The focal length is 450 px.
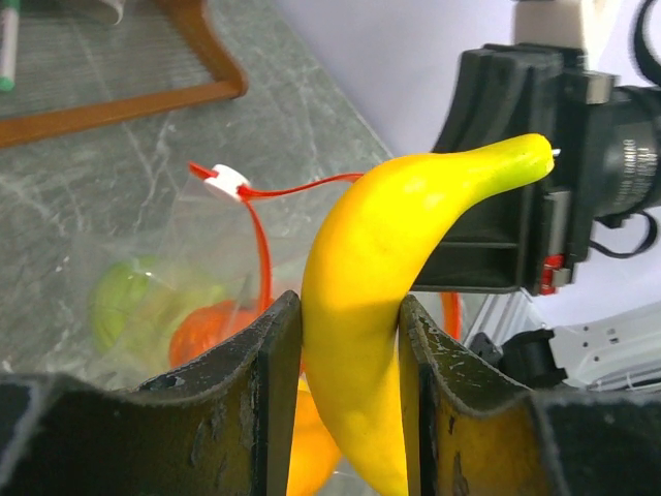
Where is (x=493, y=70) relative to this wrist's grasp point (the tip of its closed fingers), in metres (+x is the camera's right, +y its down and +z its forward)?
(0.055, -0.087, 0.018)

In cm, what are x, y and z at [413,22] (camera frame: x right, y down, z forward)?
(13.3, -35.8, 69.6)

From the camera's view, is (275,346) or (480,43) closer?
(275,346)

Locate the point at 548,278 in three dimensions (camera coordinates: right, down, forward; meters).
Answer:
(0.094, 0.013, 0.184)

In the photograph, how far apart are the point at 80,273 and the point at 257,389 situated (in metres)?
0.360

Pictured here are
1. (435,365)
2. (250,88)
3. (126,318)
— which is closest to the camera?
(435,365)

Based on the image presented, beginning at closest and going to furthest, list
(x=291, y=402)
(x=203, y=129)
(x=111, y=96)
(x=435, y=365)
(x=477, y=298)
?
(x=435, y=365)
(x=291, y=402)
(x=111, y=96)
(x=203, y=129)
(x=477, y=298)

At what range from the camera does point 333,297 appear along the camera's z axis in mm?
131

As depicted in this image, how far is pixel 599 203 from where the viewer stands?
0.178m

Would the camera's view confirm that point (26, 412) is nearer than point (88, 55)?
Yes

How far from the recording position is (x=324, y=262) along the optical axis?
0.130 m

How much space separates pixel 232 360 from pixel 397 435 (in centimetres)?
9.2

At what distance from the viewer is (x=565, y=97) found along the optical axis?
0.512 ft

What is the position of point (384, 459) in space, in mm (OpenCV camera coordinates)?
(20, 76, 159)

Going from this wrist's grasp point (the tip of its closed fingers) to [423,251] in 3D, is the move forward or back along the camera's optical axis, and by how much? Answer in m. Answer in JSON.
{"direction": "back", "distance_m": 0.019}

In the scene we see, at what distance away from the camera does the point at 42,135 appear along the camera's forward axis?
0.409m

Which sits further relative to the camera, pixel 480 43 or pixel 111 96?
pixel 480 43

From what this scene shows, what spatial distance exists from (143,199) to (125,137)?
0.073 metres

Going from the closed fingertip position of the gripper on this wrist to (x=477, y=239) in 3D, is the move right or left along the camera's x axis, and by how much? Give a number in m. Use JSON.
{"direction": "right", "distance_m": 0.057}

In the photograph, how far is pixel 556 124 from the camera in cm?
16.2

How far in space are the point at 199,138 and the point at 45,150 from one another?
157mm

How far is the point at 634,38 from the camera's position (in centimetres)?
17.8

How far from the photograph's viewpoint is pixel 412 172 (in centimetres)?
12.3

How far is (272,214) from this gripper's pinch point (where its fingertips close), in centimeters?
40.4

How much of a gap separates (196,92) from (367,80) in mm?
352

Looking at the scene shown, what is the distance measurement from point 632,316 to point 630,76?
1.112 feet

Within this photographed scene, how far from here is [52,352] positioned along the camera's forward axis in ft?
1.150
